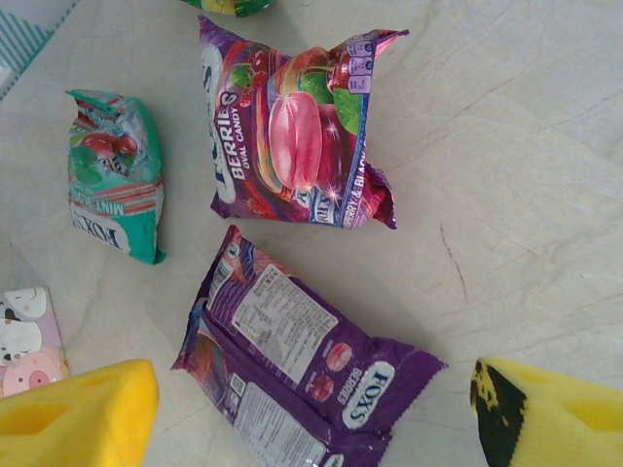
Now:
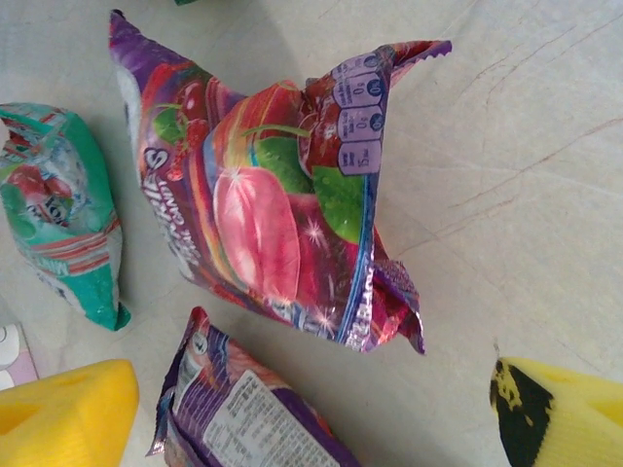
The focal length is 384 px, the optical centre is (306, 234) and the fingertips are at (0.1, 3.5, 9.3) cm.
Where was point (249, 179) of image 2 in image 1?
[295, 99]
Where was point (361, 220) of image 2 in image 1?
[359, 120]
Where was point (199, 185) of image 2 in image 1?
[260, 108]
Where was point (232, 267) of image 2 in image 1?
[273, 168]
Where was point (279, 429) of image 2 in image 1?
[294, 299]
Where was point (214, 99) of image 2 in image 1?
[274, 59]
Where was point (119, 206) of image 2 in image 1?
[163, 170]
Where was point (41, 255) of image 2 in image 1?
[102, 199]
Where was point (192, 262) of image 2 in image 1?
[239, 177]
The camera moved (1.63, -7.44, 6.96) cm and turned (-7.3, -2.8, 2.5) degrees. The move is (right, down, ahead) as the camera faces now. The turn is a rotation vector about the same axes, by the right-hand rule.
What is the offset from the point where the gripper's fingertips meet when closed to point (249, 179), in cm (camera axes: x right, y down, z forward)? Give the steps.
In image 1: (295, 99)
Lens distortion: small
With the camera's turn undone = (295, 99) rotated by (7.3, 2.8, -2.5) degrees = (306, 41)
Parallax in y = 41 − 179 = -138 px
Pixels from centre = 41 − 234 = -193 px
Depth = (focal length × move down − pixels from centre × move ahead) ÷ parallax = (384 × (-7.44) − (-193) × 6.96) ÷ (-138) = (-2856.96 − (-1343.28)) ÷ (-138) = -1513.68 ÷ (-138) = 11.0 cm
Right of the camera = (x − centre x) × depth ÷ focal length = (249 − 306) × 11.0 ÷ 384 = -1.6 cm
Down from the camera = (y − centre y) × depth ÷ focal length = (179 − 234) × 11.0 ÷ 384 = -1.6 cm
From the fingertips = (right, down, depth) − fingertips = (-1.6, -1.6, 11.0) − (0.1, 3.5, 9.3) = (-1.7, -5.1, 1.7) cm
Would the fingertips close on that exact spot? no
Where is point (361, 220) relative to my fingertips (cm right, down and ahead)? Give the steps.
In image 1: (359, 120)
Lens distortion: small
With the camera's turn undone = (359, 120) rotated by (7.3, 2.8, -2.5) degrees = (375, 60)
Parallax in y = 60 − 220 = -160 px
Pixels from centre = 60 − 234 = -174 px
Depth = (focal length × move down − pixels from centre × move ahead) ÷ parallax = (384 × (-7.44) − (-174) × 6.96) ÷ (-160) = (-2856.96 − (-1211.04)) ÷ (-160) = -1645.92 ÷ (-160) = 10.3 cm
Right of the camera = (x − centre x) × depth ÷ focal length = (361 − 306) × 10.3 ÷ 384 = 1.5 cm
Down from the camera = (y − centre y) × depth ÷ focal length = (220 − 234) × 10.3 ÷ 384 = -0.4 cm
From the fingertips = (right, down, depth) − fingertips = (1.5, -0.4, 10.3) − (0.1, 3.5, 9.3) = (1.4, -3.9, 1.0) cm
Would the fingertips close on that exact spot? no
